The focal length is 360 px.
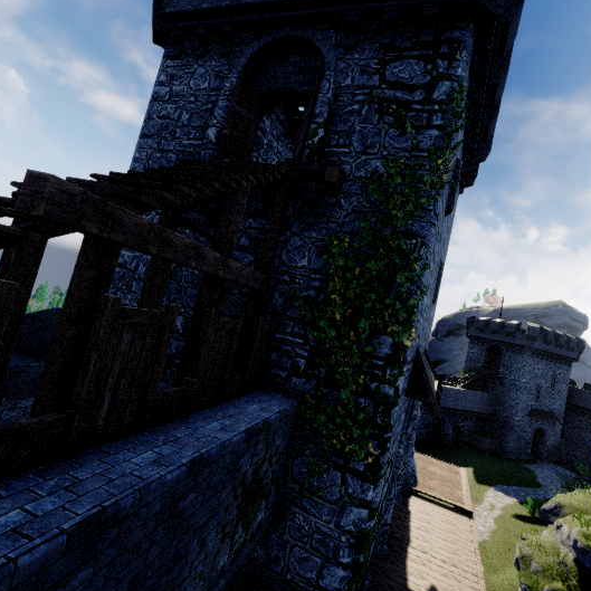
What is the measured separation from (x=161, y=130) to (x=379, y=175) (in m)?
7.42

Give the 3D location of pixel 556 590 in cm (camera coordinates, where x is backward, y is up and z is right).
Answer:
(-1414, -1169, 1044)

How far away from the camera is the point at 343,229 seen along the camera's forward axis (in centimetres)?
867

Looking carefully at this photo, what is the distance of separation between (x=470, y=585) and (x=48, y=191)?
12.8 m

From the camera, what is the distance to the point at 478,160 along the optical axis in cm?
1679

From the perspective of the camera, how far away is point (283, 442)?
7.85 m

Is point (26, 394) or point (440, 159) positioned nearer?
point (26, 394)

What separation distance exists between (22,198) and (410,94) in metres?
8.45

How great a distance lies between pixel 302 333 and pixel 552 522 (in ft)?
69.3

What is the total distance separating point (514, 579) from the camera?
1867 cm

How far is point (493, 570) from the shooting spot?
65.2 feet

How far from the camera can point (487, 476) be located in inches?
1396

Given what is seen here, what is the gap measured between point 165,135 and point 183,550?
11.0 m

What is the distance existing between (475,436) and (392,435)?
152ft

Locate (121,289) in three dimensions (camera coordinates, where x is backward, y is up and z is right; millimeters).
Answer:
(-11243, 207, -5266)

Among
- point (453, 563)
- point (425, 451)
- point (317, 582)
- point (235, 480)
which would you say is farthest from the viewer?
point (425, 451)

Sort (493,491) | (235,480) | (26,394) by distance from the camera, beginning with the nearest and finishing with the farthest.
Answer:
(235,480) < (26,394) < (493,491)

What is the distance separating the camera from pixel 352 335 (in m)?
8.21

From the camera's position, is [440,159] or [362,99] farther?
[362,99]

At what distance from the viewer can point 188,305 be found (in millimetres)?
10181

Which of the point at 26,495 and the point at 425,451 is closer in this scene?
the point at 26,495

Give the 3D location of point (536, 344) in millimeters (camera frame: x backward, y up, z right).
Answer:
(-45532, -6381, 31878)

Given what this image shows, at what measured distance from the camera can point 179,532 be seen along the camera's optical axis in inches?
176
